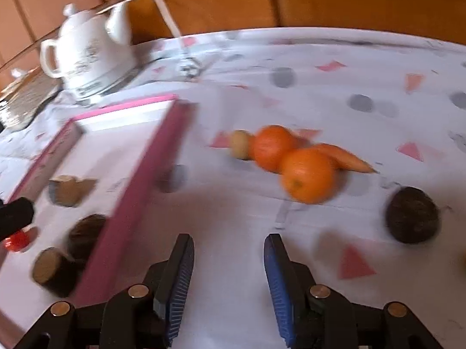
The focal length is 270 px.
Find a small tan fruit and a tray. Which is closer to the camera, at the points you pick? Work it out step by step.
Small tan fruit: pixel (239, 139), depth ~ 23.0 cm
Tray: pixel (120, 146), depth ~ 29.5 cm
Comparison: 23.0 < 29.5
Closer to the camera: small tan fruit
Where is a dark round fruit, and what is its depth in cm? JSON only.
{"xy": [411, 214], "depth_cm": 14.2}
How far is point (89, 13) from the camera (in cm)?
37.9
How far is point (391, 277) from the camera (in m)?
0.136
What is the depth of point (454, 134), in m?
0.201
